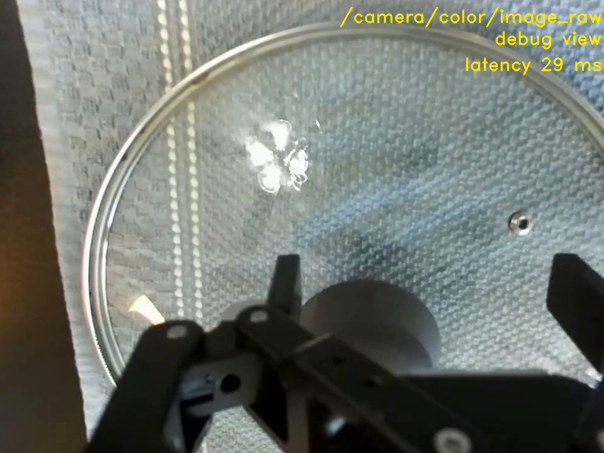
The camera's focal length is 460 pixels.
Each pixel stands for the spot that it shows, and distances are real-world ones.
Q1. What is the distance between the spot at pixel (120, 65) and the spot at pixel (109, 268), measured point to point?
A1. about 0.093 m

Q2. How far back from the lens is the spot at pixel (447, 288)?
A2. about 0.211 m

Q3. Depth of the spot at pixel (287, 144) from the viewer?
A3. about 0.198 m

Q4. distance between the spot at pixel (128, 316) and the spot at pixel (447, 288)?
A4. about 0.156 m

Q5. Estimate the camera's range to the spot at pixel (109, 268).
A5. about 0.228 m

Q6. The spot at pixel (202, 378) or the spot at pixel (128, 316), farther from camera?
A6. the spot at pixel (128, 316)

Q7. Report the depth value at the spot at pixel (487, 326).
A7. about 0.215 m

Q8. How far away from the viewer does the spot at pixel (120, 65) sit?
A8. about 0.196 m

